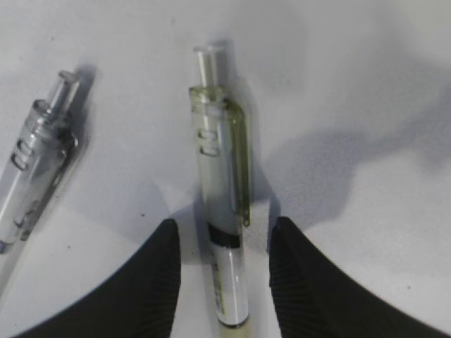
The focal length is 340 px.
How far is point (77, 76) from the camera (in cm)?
10.1
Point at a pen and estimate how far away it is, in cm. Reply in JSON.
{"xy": [218, 117], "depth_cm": 9.8}
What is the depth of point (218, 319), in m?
0.125
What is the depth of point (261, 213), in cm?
11.8
